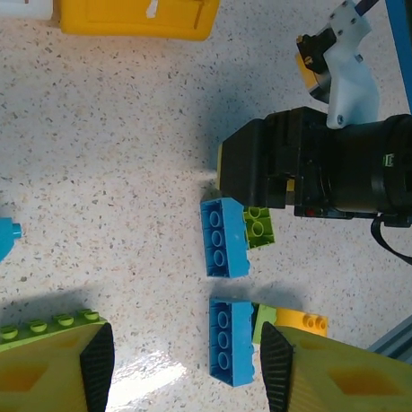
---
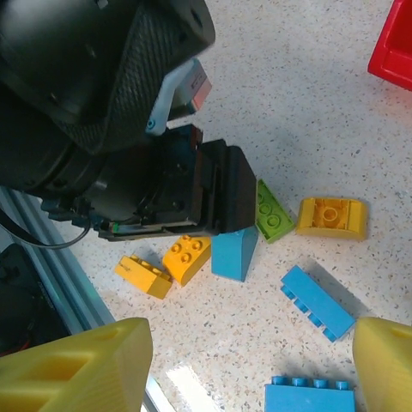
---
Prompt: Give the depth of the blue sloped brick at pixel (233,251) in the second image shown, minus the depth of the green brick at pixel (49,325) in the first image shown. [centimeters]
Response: 9.5 cm

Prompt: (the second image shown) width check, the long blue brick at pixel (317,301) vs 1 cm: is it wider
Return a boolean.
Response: True

